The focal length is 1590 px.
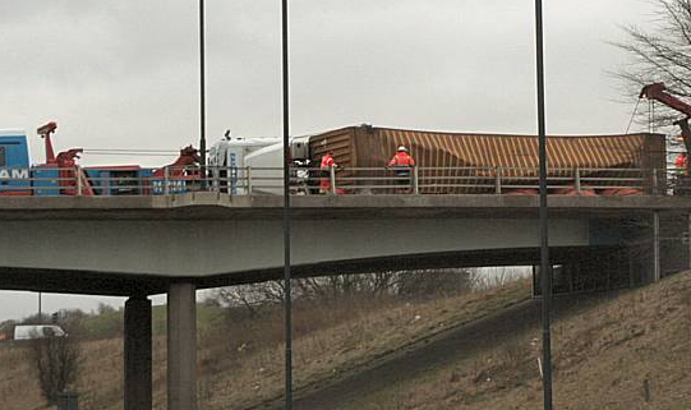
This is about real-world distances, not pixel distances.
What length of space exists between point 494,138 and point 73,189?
1592 centimetres

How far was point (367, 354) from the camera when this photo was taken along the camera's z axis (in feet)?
199

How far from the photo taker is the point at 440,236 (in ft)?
169

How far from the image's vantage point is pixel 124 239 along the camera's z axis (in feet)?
158

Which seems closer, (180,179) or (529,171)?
(180,179)

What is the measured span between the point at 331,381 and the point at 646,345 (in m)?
15.2

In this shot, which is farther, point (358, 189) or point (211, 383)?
point (211, 383)

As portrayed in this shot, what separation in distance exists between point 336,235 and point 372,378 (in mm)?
6500

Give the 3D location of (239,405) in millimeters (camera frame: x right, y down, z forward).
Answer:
(-3859, 7298, 57867)

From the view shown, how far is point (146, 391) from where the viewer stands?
5399cm

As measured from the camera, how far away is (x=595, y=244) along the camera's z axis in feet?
177

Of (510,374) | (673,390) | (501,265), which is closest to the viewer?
(673,390)

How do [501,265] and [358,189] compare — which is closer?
[358,189]

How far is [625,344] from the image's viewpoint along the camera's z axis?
46.4 metres

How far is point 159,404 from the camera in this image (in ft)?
217

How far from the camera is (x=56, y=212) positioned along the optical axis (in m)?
45.9

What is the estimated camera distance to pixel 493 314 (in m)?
62.0

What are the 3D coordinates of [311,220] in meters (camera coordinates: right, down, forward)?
(-1.09, 0.48, 50.06)

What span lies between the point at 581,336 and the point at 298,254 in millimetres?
9155

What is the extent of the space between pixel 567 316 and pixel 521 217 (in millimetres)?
4374

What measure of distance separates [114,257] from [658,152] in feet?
61.3

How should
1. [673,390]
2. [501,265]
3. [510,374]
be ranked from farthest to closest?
1. [501,265]
2. [510,374]
3. [673,390]

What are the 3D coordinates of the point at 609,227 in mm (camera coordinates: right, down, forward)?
(9004, 783, 54202)
